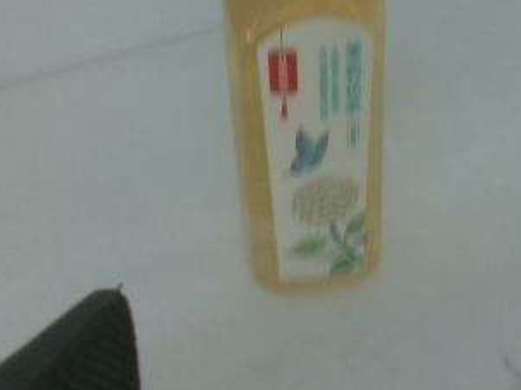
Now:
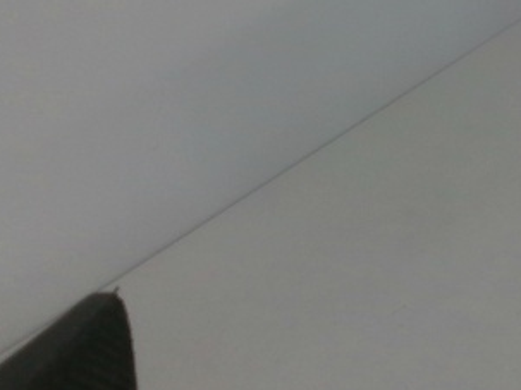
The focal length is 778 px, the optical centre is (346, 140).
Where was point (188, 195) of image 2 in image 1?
[35, 17]
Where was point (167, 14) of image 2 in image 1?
out of view
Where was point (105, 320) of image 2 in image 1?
on the gripper
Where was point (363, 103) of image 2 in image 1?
out of view
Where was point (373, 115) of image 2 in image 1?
hidden
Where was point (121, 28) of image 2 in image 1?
out of view
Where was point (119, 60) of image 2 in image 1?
out of view
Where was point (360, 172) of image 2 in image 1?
hidden
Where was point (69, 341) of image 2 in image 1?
on the gripper
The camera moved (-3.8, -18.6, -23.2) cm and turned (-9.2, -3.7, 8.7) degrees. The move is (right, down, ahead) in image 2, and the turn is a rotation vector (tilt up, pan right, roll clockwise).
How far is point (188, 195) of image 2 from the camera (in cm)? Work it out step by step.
Same point in image 1: (35, 17)
Lens distortion: small
With the camera's turn undone = (35, 17) rotated by (9.2, 3.7, -8.7) degrees = (58, -64)
Parallax in y = -64 - 195 = -259 px
Pixels from centre = -64 - 140 = -204 px
Depth = (focal length × move down - pixels from centre × move ahead) / parallax = (778 × (-18.6) - (-204) × (-23.2)) / (-259) = (-14470.8 - 4732.8) / (-259) = -19203.6 / (-259) = 74.1 cm
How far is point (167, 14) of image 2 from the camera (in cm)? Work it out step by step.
Same point in image 1: out of view, so can't triangulate
Depth by eye ≈ 63.2 cm
